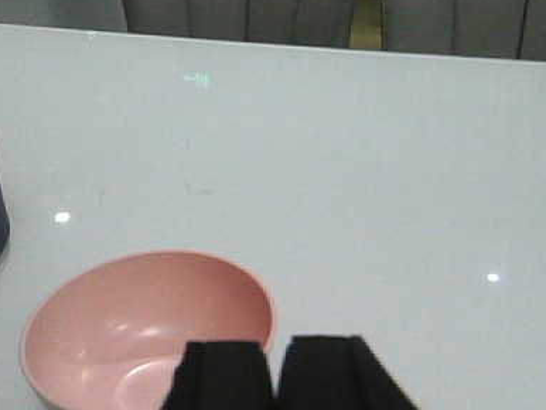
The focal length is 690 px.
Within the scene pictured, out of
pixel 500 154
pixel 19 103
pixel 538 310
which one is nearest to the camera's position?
pixel 538 310

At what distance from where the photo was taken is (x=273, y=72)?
2.750 ft

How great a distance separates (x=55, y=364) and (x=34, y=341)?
0.060 ft

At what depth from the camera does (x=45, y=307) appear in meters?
0.39

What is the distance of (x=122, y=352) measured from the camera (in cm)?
40.5

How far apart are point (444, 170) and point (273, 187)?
0.503ft

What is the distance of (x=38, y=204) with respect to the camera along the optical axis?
1.950ft

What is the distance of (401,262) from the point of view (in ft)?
1.65

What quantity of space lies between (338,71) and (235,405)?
766mm

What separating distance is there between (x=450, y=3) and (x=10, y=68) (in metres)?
0.70

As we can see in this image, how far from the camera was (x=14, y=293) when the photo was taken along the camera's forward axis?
49.0cm

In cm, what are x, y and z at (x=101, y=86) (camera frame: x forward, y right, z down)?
(82.3, -20.4, -14.0)

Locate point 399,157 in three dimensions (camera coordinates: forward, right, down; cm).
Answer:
(64.1, 11.7, -4.4)

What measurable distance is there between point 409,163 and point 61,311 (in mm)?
353

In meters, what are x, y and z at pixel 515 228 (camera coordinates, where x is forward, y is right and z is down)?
(0.534, 0.186, 0.018)

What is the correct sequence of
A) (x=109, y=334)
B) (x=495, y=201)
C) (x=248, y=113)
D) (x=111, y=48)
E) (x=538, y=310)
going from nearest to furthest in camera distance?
(x=109, y=334), (x=538, y=310), (x=495, y=201), (x=248, y=113), (x=111, y=48)

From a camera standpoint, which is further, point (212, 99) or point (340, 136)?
point (212, 99)

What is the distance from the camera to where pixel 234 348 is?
111mm

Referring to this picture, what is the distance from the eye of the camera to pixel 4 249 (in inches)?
21.11

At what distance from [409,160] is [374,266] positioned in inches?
6.63

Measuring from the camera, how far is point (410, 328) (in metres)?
0.44

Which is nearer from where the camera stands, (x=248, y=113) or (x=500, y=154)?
(x=500, y=154)

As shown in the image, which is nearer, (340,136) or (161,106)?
(340,136)
